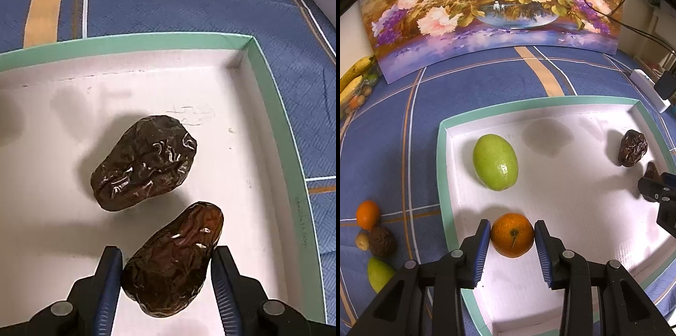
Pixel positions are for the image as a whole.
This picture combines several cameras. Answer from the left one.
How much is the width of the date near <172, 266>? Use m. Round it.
Best guess: 0.03 meters.

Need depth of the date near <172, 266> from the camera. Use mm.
Depth: 109 millimeters.

